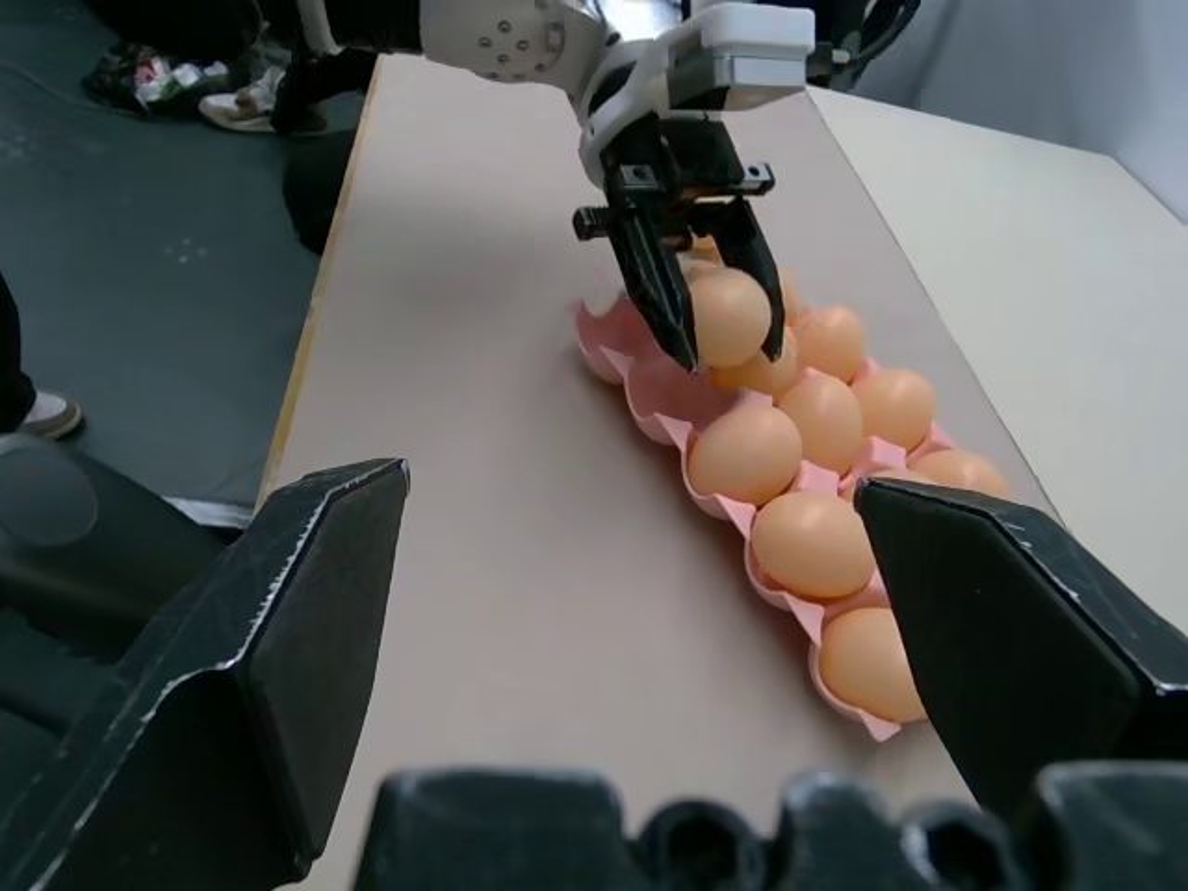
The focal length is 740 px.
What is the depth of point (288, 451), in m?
0.287
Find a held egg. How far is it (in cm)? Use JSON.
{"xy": [728, 318], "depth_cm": 30.0}
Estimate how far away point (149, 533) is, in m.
0.415
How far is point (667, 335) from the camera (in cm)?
29.9
